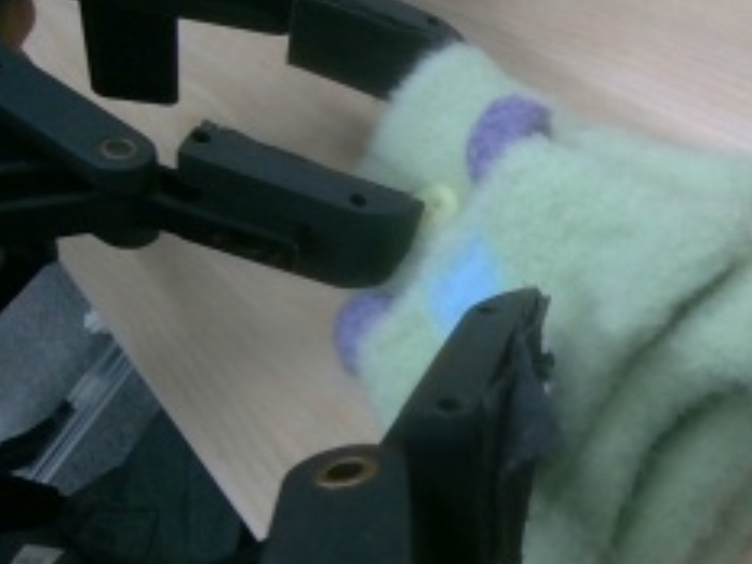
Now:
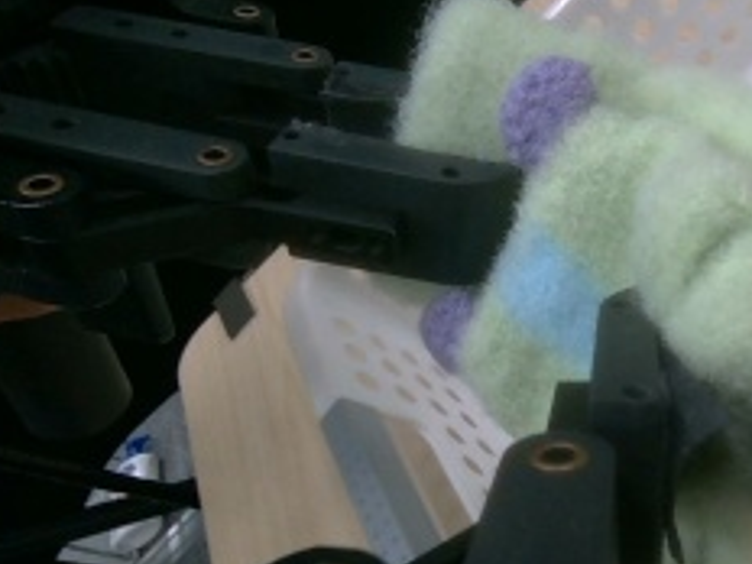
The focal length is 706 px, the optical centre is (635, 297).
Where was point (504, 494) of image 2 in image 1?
on the gripper
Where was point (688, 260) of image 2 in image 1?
moved
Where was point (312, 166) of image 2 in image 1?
moved
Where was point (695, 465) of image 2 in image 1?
on the gripper
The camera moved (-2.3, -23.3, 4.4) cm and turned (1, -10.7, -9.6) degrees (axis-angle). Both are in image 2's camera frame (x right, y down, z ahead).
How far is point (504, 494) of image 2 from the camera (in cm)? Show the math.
In image 1: it moves with the camera, so can't triangulate
Estimated depth ≈ 6.4 cm
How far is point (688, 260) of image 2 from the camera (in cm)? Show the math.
In image 1: it moved, so can't triangulate
Estimated depth ≈ 8.8 cm
